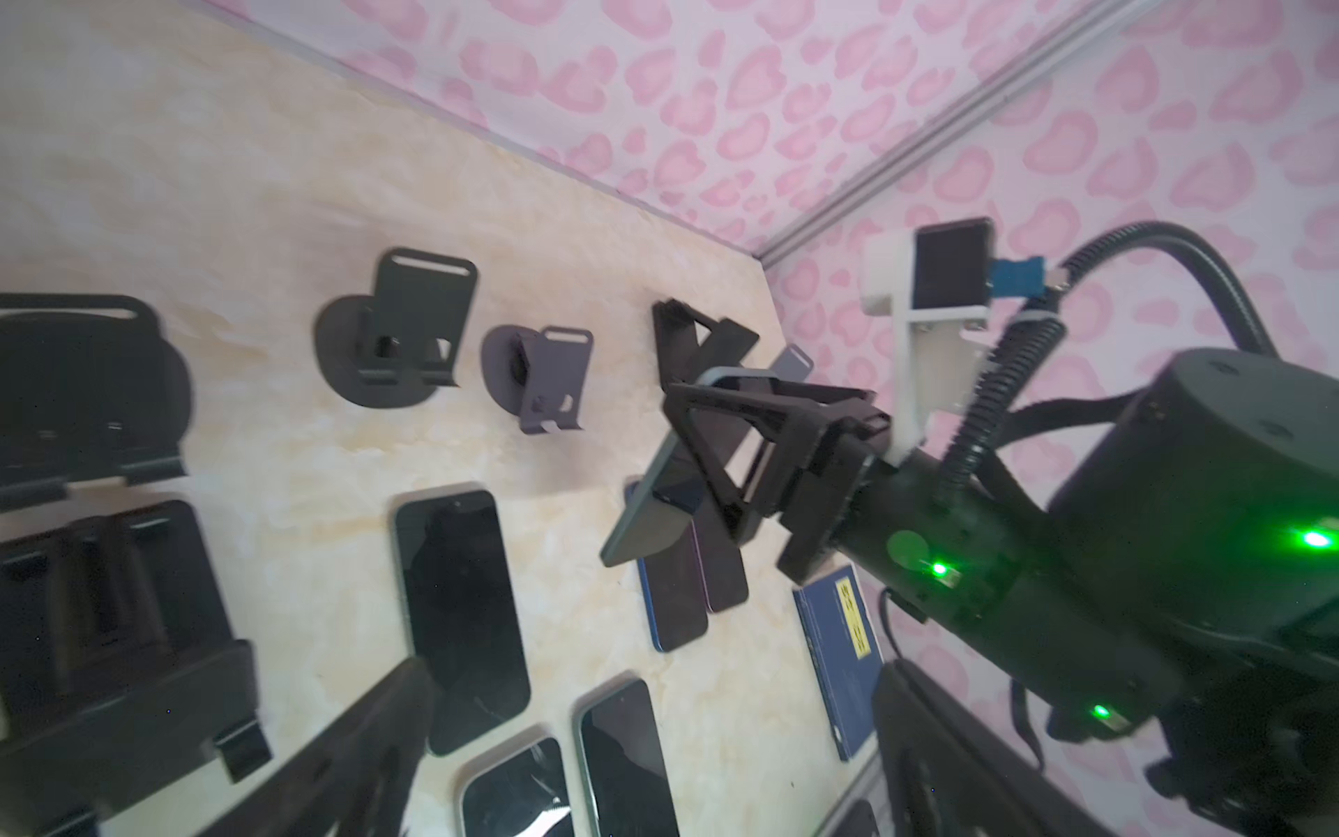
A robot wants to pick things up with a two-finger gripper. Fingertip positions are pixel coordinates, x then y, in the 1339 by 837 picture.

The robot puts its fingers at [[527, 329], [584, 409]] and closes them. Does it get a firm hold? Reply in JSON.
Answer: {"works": false, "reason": "slips"}

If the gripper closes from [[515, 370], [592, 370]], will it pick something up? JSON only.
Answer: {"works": true}

